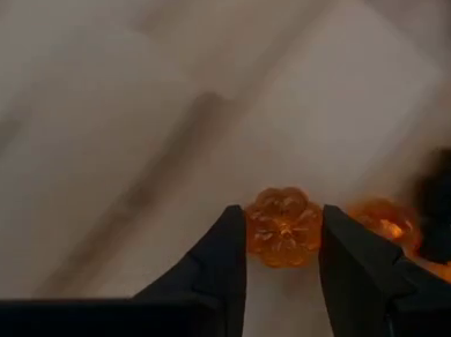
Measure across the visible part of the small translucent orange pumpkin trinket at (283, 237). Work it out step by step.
Physical size: about 2.2 cm
Opposite edges: (283, 188), (283, 267)
Size in pixels = 267 - 188 = 79 px
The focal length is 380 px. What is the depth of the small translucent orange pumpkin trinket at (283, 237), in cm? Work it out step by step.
Distance = focal length * physical size / size in pixels = 380 * 2.2 / 79 = 10.6 cm
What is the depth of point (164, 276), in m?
0.07
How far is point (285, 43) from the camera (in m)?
0.11
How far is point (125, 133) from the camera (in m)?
0.11
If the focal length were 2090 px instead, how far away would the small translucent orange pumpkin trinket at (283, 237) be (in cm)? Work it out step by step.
Distance = focal length * physical size / size in pixels = 2090 * 2.2 / 79 = 58.2 cm
